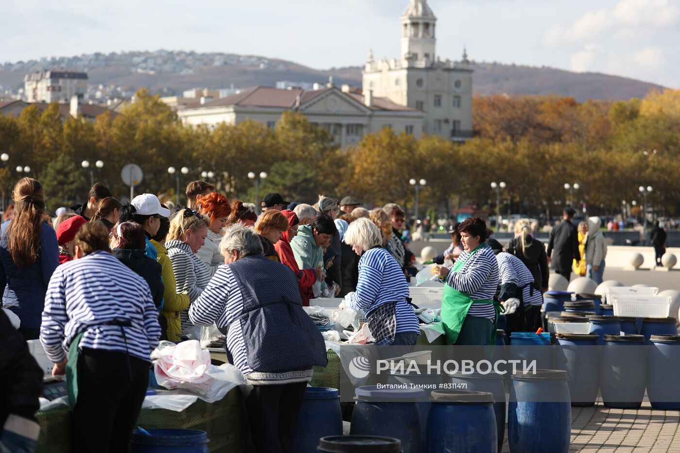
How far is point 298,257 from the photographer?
1048cm

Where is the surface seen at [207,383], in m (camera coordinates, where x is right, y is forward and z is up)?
(-0.83, 6.73, -0.98)

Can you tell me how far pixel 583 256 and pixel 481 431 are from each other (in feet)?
48.1

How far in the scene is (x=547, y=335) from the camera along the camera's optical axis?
11.1 metres

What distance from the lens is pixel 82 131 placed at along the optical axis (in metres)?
75.1

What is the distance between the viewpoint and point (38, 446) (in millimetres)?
5625

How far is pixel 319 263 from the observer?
1075 cm

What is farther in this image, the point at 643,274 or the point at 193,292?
the point at 643,274

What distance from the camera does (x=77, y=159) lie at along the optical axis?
73812 millimetres

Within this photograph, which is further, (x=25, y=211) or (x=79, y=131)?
(x=79, y=131)

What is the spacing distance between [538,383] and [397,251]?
5.78 meters

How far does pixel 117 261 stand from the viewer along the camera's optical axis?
5.78 m

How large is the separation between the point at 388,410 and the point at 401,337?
160 cm

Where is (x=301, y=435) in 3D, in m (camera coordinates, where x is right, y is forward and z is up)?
(-0.25, 7.07, -1.37)

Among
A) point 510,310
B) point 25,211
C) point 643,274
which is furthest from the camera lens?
point 643,274

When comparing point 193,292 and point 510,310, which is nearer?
point 193,292

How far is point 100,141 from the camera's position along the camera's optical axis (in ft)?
251

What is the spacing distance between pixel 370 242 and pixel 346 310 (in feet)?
2.82

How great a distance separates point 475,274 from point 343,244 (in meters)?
2.99

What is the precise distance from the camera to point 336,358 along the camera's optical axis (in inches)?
327

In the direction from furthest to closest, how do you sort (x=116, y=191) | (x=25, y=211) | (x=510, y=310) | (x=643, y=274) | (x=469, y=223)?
1. (x=116, y=191)
2. (x=643, y=274)
3. (x=510, y=310)
4. (x=469, y=223)
5. (x=25, y=211)

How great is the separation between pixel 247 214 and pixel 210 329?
2863 millimetres

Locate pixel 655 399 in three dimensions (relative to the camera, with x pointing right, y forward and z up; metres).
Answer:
(3.11, 10.65, -1.71)
